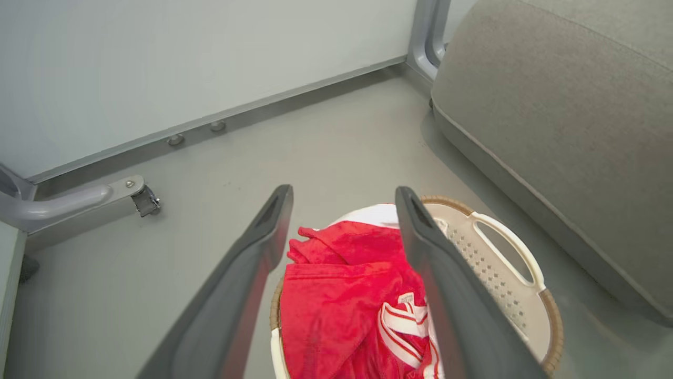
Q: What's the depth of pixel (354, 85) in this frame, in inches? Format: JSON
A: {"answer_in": 29.1}
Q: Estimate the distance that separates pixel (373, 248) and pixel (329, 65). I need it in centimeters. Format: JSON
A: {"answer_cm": 46.9}
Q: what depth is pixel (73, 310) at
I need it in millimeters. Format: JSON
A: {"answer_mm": 400}
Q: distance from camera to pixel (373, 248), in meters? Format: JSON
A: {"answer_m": 0.330}
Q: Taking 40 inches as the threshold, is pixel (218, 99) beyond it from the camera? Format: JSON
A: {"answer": false}
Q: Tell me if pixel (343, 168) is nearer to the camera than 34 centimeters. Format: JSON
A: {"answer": false}
